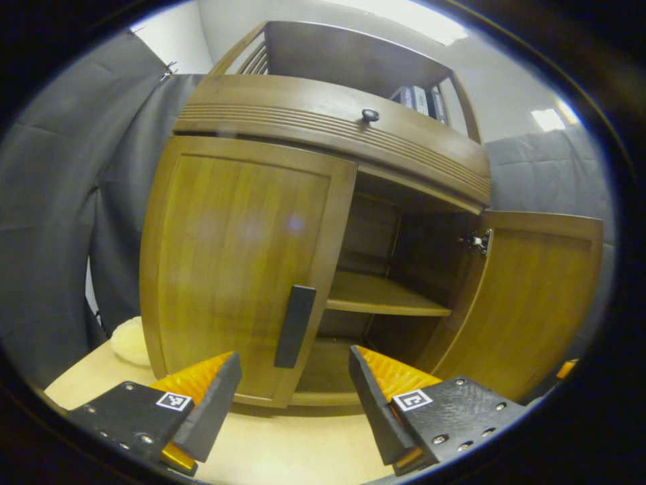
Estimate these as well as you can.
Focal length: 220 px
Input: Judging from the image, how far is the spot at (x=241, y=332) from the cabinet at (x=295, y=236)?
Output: Around 194 mm
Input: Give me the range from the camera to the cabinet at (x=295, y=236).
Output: Around 287 mm
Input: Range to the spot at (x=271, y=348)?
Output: Around 308 mm
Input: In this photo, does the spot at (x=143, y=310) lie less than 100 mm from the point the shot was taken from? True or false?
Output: False
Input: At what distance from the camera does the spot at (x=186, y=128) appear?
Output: Around 247 mm
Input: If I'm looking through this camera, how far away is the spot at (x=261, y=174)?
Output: Around 269 mm
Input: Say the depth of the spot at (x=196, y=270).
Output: Around 274 mm
